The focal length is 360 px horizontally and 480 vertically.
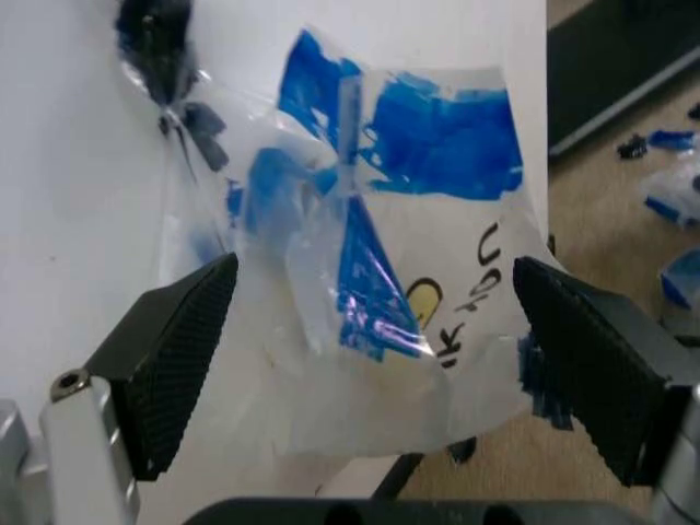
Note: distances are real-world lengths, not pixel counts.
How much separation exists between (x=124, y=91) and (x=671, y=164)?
105.8 centimetres

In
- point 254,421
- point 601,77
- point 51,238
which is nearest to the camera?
point 51,238

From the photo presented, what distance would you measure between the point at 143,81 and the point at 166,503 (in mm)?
302

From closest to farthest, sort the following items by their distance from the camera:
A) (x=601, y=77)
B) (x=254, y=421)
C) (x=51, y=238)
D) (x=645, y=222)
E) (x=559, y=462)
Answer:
1. (x=51, y=238)
2. (x=254, y=421)
3. (x=559, y=462)
4. (x=645, y=222)
5. (x=601, y=77)

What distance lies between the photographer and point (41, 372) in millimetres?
265

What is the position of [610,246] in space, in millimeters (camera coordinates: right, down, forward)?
(561, -28, 742)

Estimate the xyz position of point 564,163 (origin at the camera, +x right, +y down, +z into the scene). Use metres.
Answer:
(0.576, -0.199, 0.923)

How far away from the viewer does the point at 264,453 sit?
41.8 centimetres

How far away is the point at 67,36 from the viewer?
227 millimetres

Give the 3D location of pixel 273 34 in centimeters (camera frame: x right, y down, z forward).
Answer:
(-6.1, -14.7, 30.1)

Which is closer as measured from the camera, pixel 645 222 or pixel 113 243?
pixel 113 243

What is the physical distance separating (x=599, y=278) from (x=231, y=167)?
749 mm

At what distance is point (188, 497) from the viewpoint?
371 mm

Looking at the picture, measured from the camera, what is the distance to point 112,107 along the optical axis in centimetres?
25.0

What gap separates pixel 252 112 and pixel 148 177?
0.300 feet

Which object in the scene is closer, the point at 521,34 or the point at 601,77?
the point at 521,34

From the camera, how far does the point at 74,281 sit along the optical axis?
10.39 inches

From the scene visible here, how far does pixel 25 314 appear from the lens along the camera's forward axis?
251 mm

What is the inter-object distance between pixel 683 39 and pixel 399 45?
103.0 centimetres

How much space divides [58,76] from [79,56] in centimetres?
1.6

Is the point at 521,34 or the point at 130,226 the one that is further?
the point at 521,34

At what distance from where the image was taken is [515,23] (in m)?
0.489

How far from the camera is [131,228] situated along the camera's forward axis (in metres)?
0.277
